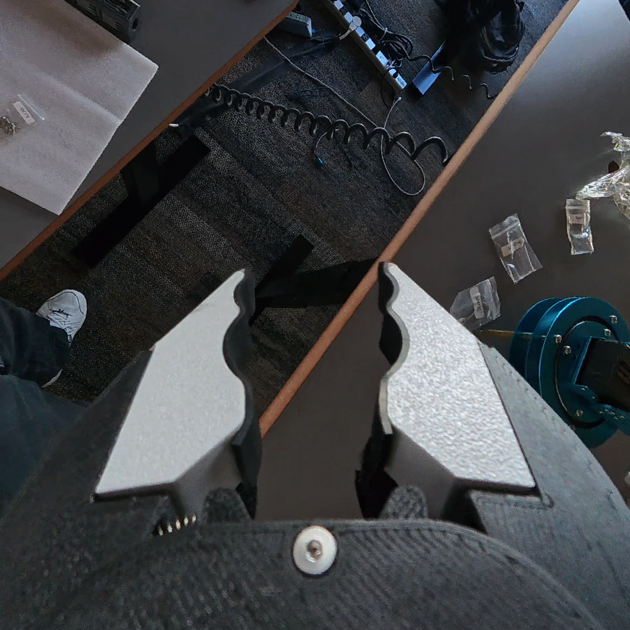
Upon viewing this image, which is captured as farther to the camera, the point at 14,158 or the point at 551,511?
the point at 14,158

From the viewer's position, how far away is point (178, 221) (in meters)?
1.220

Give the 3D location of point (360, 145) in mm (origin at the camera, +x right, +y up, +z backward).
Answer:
(189, 715, -1468)

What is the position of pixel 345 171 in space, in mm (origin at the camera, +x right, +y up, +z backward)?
(124, 595, -1445)

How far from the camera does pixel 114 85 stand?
0.529 metres

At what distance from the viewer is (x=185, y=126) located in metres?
1.202

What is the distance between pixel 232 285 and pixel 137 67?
0.612 m

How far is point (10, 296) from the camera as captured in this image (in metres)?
1.062

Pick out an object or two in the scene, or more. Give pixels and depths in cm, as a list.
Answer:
- dark table (541, 132): 36.8 cm
- power strip (356, 25): 137.5 cm
- blue round metal assembly (587, 368): 27.2 cm

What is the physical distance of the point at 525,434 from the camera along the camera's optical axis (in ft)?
0.233

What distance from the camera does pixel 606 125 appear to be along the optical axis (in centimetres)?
40.6

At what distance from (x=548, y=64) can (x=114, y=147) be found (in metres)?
0.573

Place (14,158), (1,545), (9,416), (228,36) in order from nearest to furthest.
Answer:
(1,545) < (9,416) < (14,158) < (228,36)

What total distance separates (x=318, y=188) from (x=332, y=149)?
0.579 feet

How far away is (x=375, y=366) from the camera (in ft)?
0.993

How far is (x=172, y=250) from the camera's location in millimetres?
1216

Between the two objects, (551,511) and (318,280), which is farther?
(318,280)

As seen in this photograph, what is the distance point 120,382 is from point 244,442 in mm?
34
